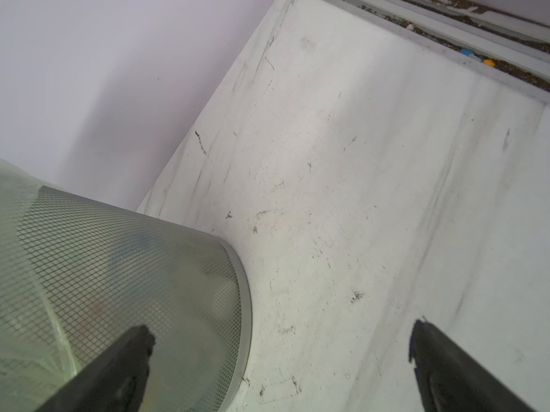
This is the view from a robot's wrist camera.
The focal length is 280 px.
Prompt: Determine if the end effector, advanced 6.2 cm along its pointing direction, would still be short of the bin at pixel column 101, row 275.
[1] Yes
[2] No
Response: [1]

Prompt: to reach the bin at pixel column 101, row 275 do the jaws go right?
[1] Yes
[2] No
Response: [2]

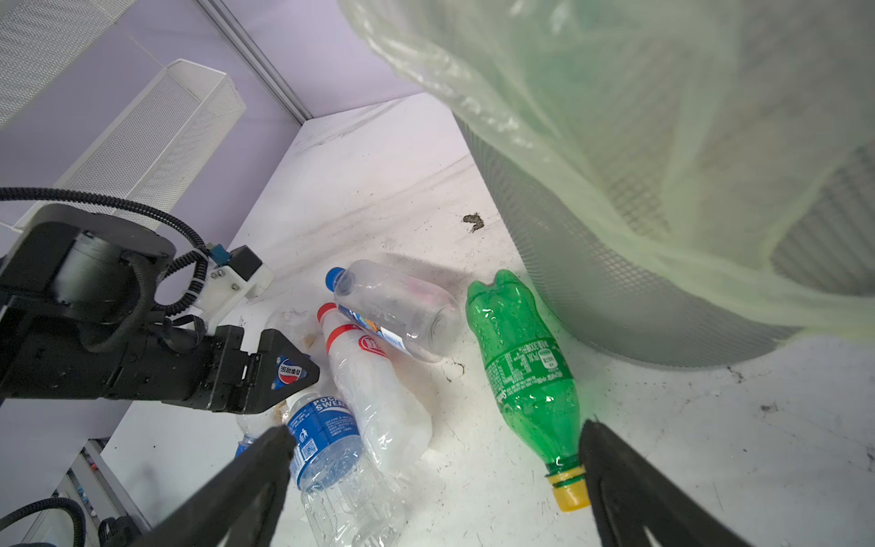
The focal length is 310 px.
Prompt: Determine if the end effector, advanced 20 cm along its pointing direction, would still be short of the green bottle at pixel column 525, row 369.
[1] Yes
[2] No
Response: [2]

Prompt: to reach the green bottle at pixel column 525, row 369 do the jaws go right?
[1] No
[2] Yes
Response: [2]

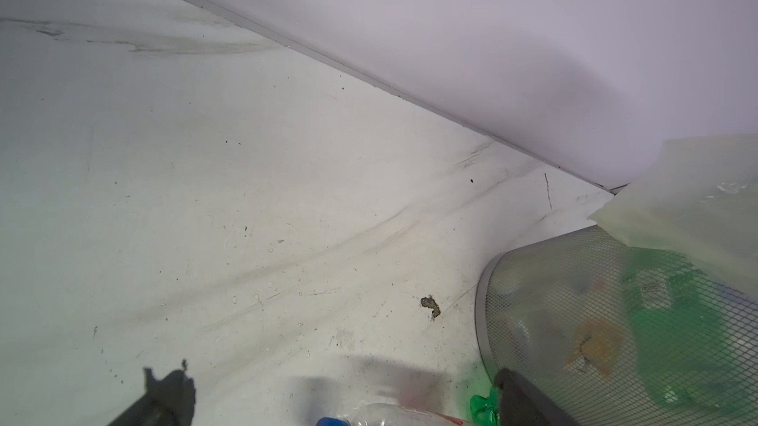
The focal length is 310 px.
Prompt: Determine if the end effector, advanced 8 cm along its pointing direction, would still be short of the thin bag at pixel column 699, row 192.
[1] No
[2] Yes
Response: [2]

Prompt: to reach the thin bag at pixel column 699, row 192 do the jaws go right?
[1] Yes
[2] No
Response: [1]

